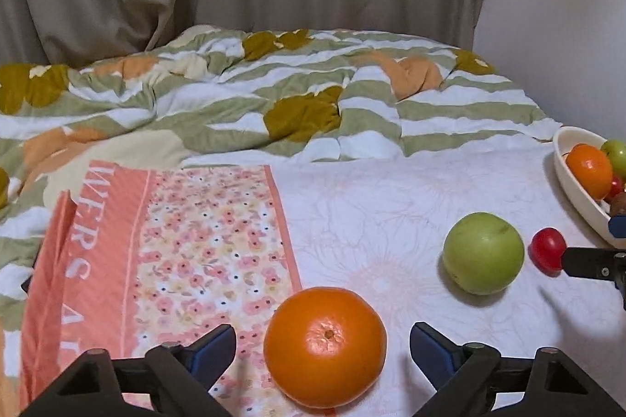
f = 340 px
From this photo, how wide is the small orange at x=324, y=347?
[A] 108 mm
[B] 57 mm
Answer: B
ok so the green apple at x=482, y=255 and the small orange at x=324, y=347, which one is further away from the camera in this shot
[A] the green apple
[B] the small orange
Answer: A
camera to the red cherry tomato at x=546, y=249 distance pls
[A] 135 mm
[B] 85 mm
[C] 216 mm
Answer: C
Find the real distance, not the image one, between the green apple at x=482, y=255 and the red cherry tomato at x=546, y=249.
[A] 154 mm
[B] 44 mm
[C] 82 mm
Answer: C
